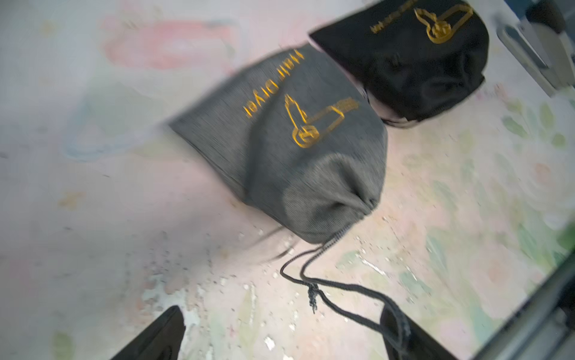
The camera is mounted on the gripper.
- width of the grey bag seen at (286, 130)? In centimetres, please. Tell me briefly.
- 16.5 cm or so.
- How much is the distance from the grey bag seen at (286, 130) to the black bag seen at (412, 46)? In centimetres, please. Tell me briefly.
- ~19.1 cm
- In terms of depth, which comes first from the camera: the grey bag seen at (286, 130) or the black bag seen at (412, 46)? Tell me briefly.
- The grey bag is the nearer one.
